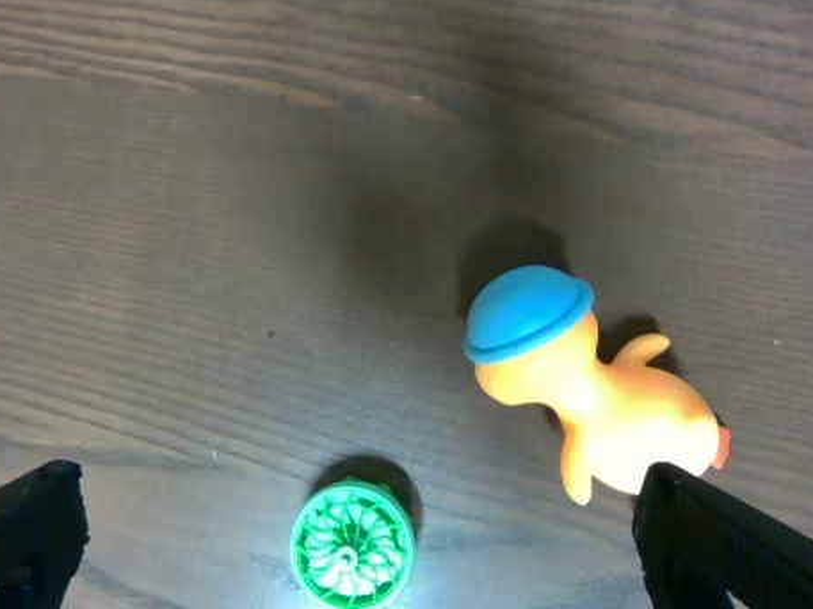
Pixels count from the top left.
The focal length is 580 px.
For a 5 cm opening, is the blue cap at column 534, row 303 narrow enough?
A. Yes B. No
A.
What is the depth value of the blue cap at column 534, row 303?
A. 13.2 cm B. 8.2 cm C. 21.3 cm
C.
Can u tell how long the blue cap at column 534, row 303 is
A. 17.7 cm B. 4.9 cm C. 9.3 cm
B.
